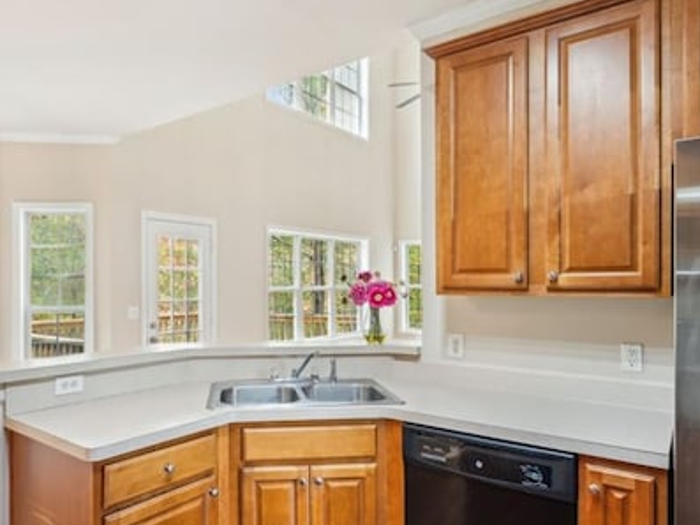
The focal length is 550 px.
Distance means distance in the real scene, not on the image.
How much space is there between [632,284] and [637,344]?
1.17 ft

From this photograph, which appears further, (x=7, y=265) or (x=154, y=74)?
(x=7, y=265)

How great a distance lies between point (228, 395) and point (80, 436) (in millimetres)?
797

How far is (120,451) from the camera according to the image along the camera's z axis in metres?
1.61

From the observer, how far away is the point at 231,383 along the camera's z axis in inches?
98.8

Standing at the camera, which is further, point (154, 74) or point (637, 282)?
point (154, 74)

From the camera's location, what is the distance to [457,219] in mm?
2397

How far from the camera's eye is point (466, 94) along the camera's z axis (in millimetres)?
2388

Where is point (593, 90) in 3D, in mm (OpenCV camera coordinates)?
(856, -611, 2127)

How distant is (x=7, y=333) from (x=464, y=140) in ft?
13.3

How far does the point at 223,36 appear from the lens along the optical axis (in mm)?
2751

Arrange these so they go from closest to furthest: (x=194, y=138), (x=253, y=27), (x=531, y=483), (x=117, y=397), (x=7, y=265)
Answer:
(x=531, y=483) < (x=117, y=397) < (x=253, y=27) < (x=7, y=265) < (x=194, y=138)

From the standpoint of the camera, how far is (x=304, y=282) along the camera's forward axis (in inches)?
254

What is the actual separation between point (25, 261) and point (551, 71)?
13.9ft

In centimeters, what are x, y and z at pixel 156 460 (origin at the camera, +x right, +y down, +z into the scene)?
(-65, 67, 174)

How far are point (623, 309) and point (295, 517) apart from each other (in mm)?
1513

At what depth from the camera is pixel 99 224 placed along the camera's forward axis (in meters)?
4.54

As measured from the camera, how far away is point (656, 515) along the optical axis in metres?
1.65

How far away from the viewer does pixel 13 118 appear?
13.2 feet

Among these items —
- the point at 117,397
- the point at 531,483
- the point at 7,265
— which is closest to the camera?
the point at 531,483

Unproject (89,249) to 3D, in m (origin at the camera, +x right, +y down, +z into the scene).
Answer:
(-2.28, -0.12, 4.53)

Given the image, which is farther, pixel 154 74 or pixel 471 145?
pixel 154 74

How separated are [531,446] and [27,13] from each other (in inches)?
109
